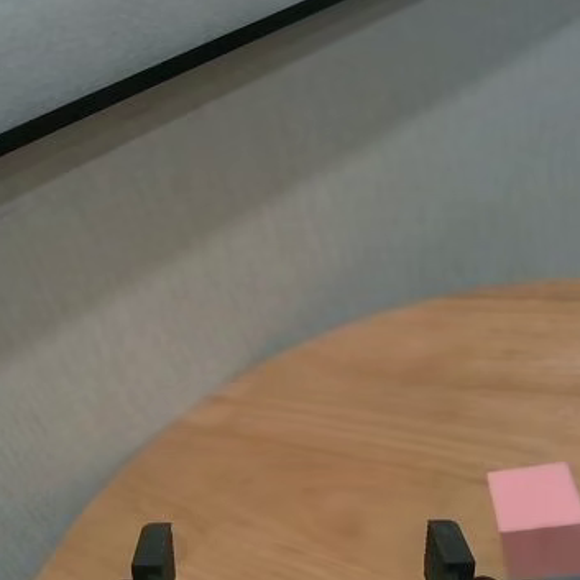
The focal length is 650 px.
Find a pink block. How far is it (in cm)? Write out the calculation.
Position in the image: (541, 520)
Endpoints: (532, 467), (549, 578)
Size in pixels = √((549 - 532)² + (578 - 467)²) = 112 px
Real size ≈ 4.1 cm
Distance from the camera = focal length · real size / size in pixels = 650 · 4.1 / 112 = 23.8 cm
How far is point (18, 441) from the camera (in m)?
0.447
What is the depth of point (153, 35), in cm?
42.5
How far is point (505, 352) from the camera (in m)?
0.457
